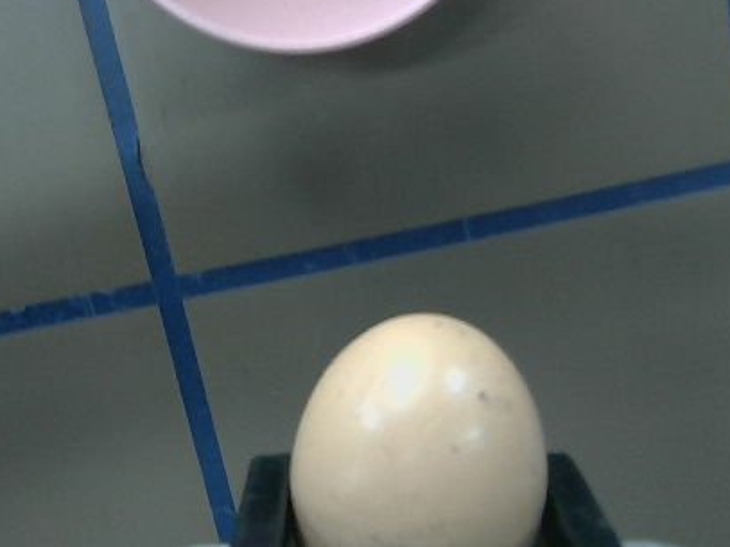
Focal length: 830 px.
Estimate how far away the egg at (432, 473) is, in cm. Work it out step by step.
Real span: about 4.0 cm
Edge pixels: (291, 473), (546, 473)
Apparent span = 546 - 291 = 255 px
Depth = focal length * real span / apparent span = 830 * 4.0 / 255 = 13.0 cm
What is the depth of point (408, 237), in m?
0.324
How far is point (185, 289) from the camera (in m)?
0.328
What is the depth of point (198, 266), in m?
0.326
